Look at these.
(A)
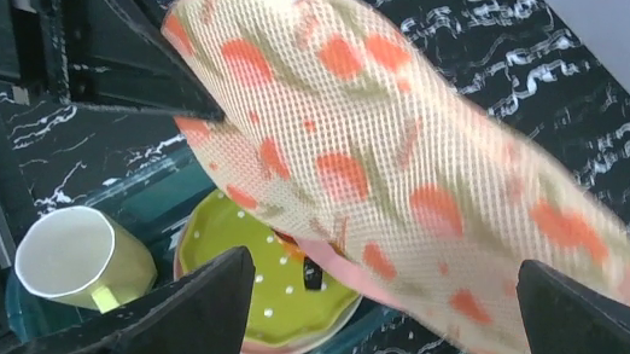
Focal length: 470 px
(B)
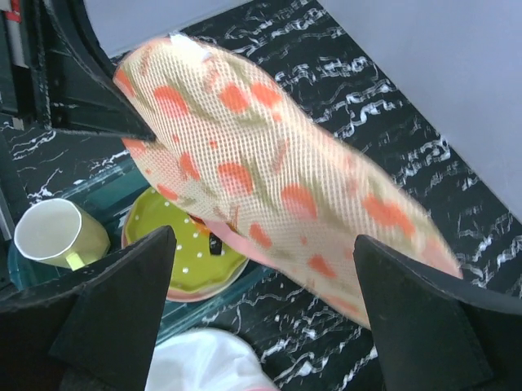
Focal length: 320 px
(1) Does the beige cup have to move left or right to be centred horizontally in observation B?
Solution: Right
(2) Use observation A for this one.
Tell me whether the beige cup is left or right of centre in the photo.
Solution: Left
